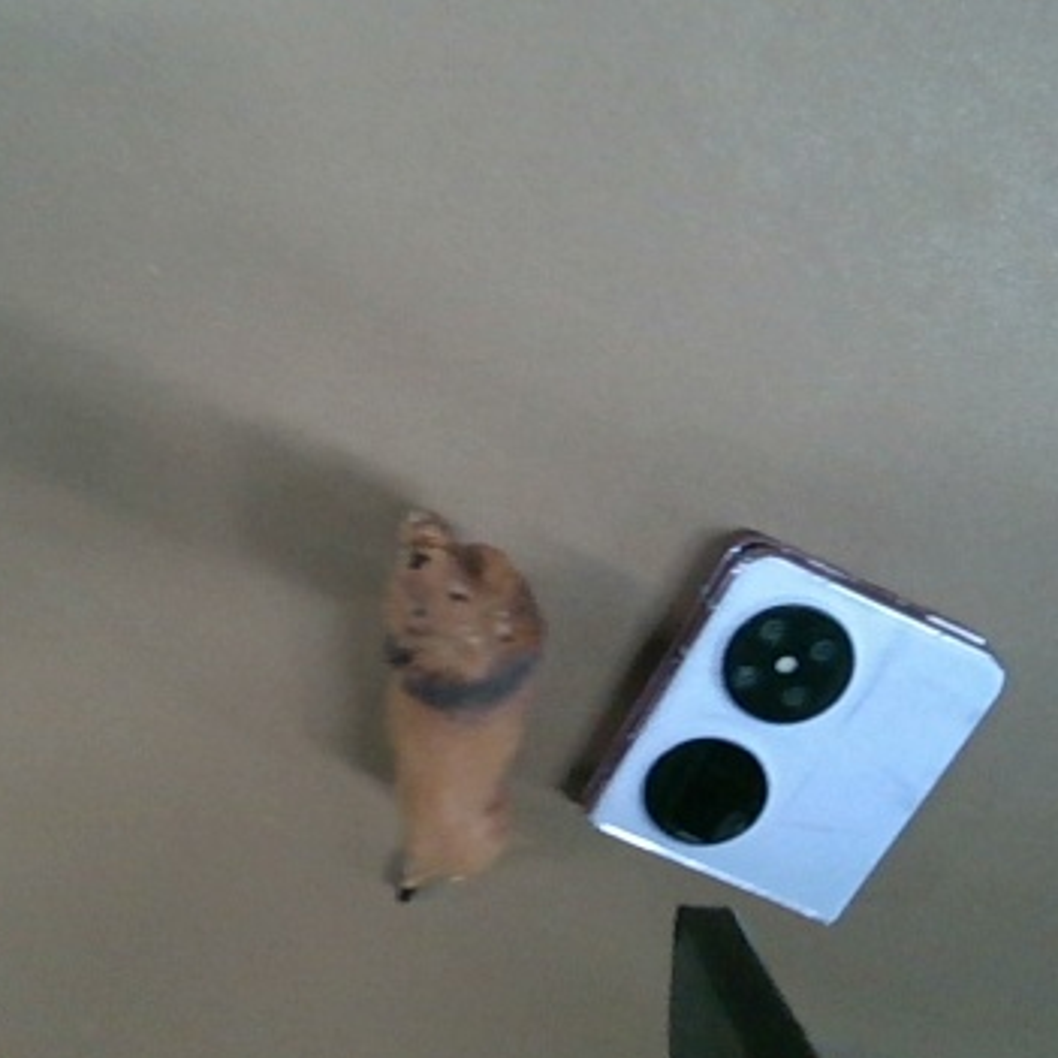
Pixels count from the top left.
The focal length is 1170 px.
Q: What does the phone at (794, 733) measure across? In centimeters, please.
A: ~7.2 centimeters
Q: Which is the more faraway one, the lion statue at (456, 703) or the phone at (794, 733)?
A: the phone
